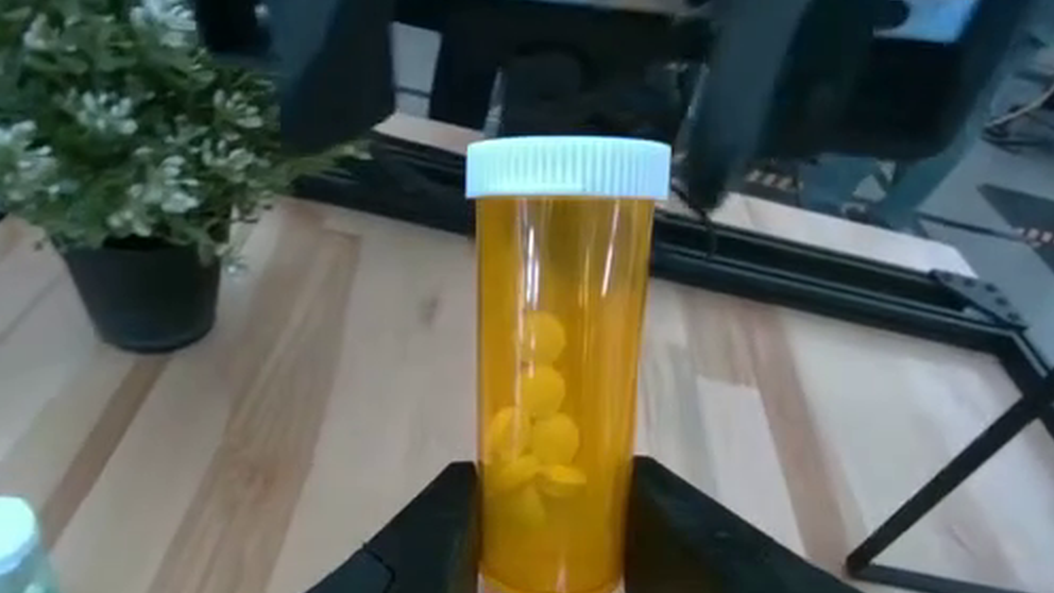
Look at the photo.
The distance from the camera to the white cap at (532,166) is 8.2 cm.
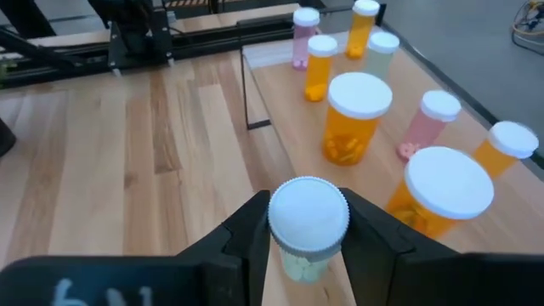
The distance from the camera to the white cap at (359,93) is 19.6 cm.
